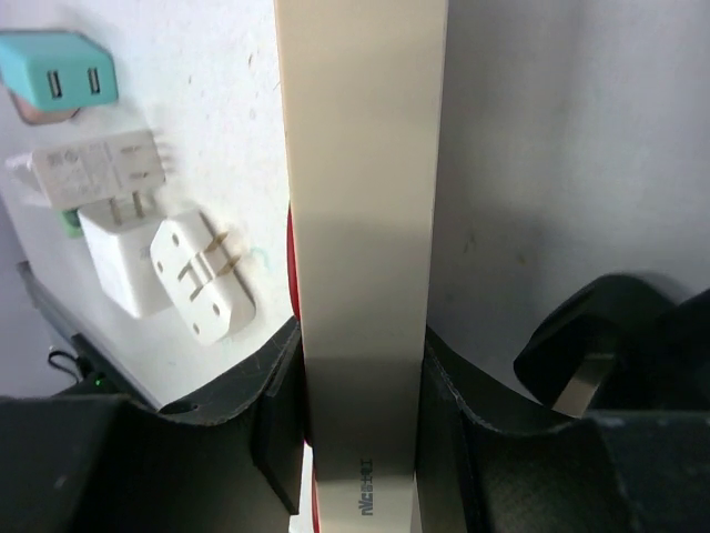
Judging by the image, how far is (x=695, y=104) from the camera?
0.076 meters

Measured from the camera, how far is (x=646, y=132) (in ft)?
0.269

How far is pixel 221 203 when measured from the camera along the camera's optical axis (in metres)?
0.192

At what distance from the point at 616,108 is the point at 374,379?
74 millimetres

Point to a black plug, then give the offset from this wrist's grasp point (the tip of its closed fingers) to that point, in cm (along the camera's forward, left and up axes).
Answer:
(577, 358), offset (-4.4, -5.3, -0.3)

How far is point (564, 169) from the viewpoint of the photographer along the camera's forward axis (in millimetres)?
95

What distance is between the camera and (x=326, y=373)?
3.80 inches

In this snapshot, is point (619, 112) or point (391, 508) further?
point (391, 508)

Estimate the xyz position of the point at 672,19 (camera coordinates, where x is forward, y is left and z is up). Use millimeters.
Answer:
(74, -53, 43)

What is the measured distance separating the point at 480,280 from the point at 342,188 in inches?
2.40

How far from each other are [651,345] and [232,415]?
86mm

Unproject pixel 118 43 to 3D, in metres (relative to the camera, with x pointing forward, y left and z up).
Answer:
(0.202, 0.115, 0.108)

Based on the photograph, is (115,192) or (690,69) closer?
(690,69)

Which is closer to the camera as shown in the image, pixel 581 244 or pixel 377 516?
pixel 581 244

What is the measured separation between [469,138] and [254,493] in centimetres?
9.2

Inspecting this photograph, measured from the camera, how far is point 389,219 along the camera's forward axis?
8.0 cm

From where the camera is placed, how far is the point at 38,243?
49.9cm

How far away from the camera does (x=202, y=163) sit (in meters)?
0.192
